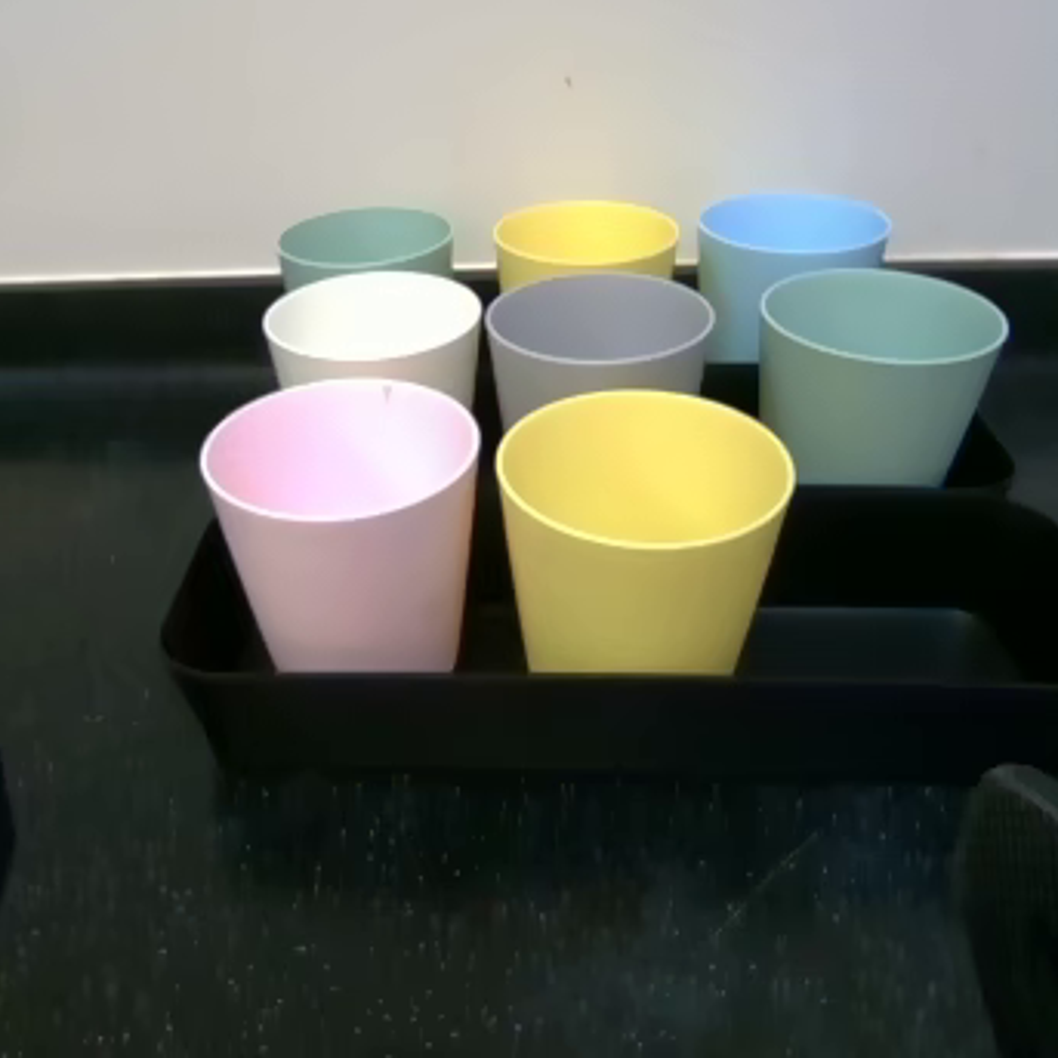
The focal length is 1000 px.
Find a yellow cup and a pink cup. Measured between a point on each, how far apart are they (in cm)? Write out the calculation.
Yellow cup: at (649, 476), depth ≈ 29.8 cm
Pink cup: at (340, 461), depth ≈ 30.6 cm
Offset across the image ≈ 9.3 cm
Depth offset = 30.6 − 29.8 = 0.8 cm
Distance = √(offset across the image² + depth offset²) = √(9.3² + 0.8²) = 9.3 cm
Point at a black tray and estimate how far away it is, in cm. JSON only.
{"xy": [902, 606], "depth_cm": 33.4}
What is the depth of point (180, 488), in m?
0.433
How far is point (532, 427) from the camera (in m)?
0.280
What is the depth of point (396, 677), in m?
0.263
